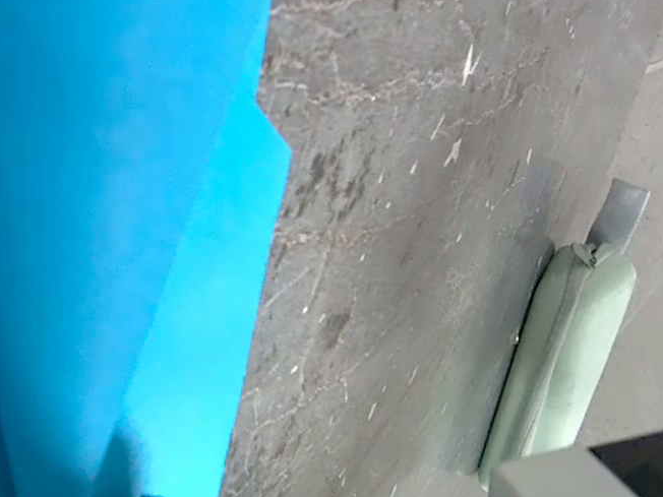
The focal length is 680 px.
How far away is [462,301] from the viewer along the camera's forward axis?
0.281 meters

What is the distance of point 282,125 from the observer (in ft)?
0.337

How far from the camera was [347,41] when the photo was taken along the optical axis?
113 millimetres

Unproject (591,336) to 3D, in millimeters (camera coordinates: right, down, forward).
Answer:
(142, 44, 473)

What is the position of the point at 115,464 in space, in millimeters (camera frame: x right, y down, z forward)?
(-27, 26, 86)

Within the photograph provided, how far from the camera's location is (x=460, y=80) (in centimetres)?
17.9

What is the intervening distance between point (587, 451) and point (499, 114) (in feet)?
0.322

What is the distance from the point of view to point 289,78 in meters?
0.100

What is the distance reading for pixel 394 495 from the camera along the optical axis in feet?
0.958

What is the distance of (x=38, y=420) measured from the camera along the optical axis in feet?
0.231

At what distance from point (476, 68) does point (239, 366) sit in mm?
109

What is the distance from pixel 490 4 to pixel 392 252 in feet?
0.200

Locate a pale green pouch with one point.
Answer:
(567, 340)

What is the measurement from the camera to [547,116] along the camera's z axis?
30.5 cm

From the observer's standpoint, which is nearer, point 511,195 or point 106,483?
point 106,483

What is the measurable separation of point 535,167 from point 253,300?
0.777 ft
